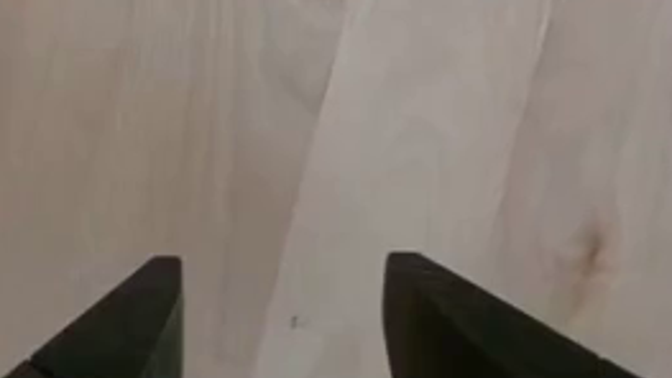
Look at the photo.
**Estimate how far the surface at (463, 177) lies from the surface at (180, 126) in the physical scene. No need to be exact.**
Approximately 7 cm.

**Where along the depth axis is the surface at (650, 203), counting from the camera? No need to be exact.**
Approximately 21 cm.

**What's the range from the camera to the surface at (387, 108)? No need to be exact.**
Estimated at 19 cm.

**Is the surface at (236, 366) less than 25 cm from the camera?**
Yes

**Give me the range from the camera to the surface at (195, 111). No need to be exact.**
The camera is 18 cm from the surface at (195, 111).

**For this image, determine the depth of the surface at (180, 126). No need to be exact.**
The depth is 18 cm.

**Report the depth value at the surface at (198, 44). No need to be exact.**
I'd say 18 cm.

